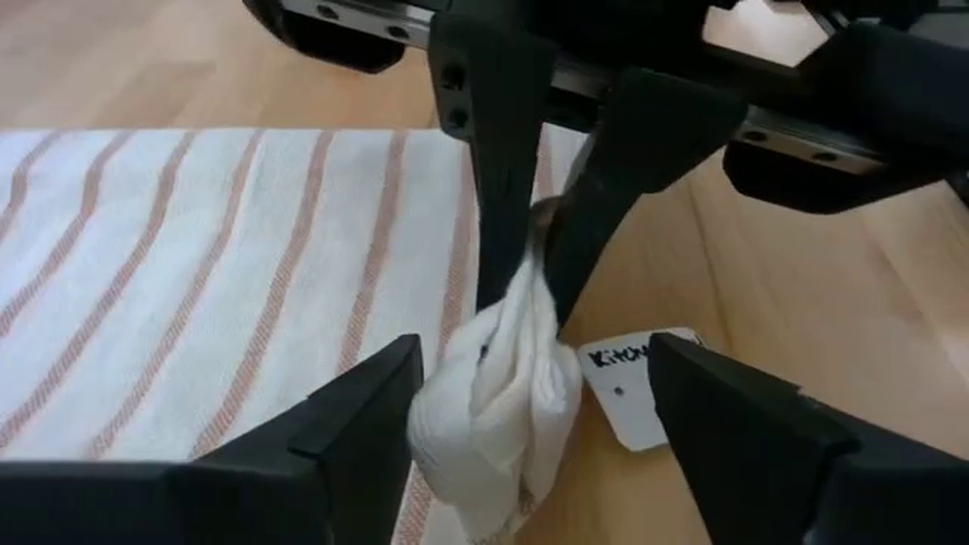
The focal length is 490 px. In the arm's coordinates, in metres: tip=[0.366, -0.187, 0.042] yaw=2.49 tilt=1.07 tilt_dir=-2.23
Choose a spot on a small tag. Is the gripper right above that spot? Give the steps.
Small tag: at (613, 358)
Where the gripper would land: (534, 362)
Offset right in the picture ≈ 0.033 m
Offset up in the picture ≈ 0.030 m
Picture right, in the arm's axes = (cos(yaw), sin(yaw)) = (cos(2.49), sin(2.49)) = (-0.795, 0.606)
Picture up, in the arm's axes = (-sin(yaw), cos(yaw)) = (-0.606, -0.795)
Move = offset right × picture right + offset up × picture up = 0.033 × (-0.795, 0.606) + 0.030 × (-0.606, -0.795) = (-0.044, -0.004) m
New position = tip + move = (0.366, -0.187) + (-0.044, -0.004) = (0.322, -0.191) m
Length of the move = √((-0.044)² + (-0.004)²) = 0.044 m
Lined up (within 0.02 m)? 0.044 ≥ 0.02, so no
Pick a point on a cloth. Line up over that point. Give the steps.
Cloth: at (495, 403)
Where the gripper would land: (534, 362)
Offset right in the picture ≈ -0.009 m
Offset up in the picture ≈ -0.010 m
Picture right, in the arm's axes = (cos(yaw), sin(yaw)) = (cos(2.49), sin(2.49)) = (-0.795, 0.606)
Picture up, in the arm's axes = (-sin(yaw), cos(yaw)) = (-0.606, -0.795)
Move = offset right × picture right + offset up × picture up = -0.009 × (-0.795, 0.606) + (-0.010) × (-0.606, -0.795) = (0.013, 0.002) m
New position = tip + move = (0.366, -0.187) + (0.013, 0.002) = (0.379, -0.185) m
Length of the move = √(0.013² + 0.002²) = 0.013 m
Lined up before moving (within 0.02 m)? 0.013 < 0.02, so yes
